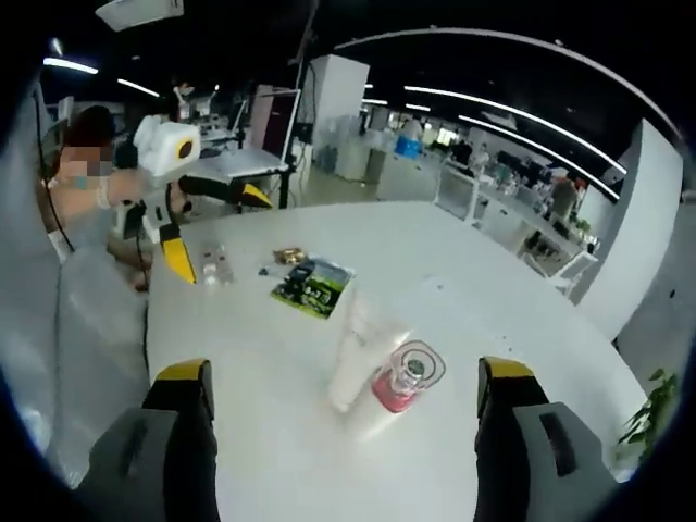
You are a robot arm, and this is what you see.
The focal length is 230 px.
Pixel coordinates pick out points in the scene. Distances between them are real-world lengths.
What's the as-the-crow-flies distance from pixel (x=234, y=339) to pixel (x=516, y=351)?
=> 54 centimetres
Would you say pixel (x=373, y=135) or pixel (x=234, y=339) is farther from the camera?
=> Pixel (x=373, y=135)
Is pixel (x=483, y=114) nearer the camera than pixel (x=314, y=302) is?
=> No
Which is farther from the spot the photo was taken from, pixel (x=210, y=144) or pixel (x=284, y=169)?
=> Pixel (x=210, y=144)
